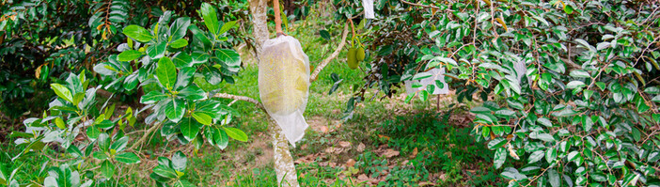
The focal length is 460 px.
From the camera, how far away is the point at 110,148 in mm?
1600

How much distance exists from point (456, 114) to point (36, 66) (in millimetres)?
3026

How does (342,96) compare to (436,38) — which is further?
(342,96)

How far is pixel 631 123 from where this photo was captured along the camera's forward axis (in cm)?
178

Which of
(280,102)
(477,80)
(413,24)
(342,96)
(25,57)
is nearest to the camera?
(477,80)

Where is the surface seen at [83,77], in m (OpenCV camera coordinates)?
(-0.91, -0.06, 1.68)

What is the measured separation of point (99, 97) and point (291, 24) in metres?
2.63

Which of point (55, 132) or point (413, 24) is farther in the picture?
point (413, 24)

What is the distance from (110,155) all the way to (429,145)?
6.26 feet

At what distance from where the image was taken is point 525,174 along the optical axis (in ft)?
6.53

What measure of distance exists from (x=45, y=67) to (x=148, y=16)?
0.67 metres

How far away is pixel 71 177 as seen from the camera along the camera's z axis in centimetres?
153

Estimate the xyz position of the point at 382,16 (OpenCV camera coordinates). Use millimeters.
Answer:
(304, -449, 2668)

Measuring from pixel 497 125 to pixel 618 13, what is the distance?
672mm

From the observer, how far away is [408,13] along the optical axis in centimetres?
226

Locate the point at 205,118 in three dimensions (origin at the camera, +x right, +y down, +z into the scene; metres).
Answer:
(-0.40, 0.08, 1.46)

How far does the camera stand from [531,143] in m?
1.78

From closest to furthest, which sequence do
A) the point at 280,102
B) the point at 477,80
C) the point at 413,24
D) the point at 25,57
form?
the point at 477,80, the point at 280,102, the point at 413,24, the point at 25,57

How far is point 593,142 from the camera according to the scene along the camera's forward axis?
1.72m

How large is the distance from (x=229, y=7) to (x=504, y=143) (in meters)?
2.09

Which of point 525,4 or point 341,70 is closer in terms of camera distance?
point 525,4

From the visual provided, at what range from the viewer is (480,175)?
2558mm

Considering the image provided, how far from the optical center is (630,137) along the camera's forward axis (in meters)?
1.81
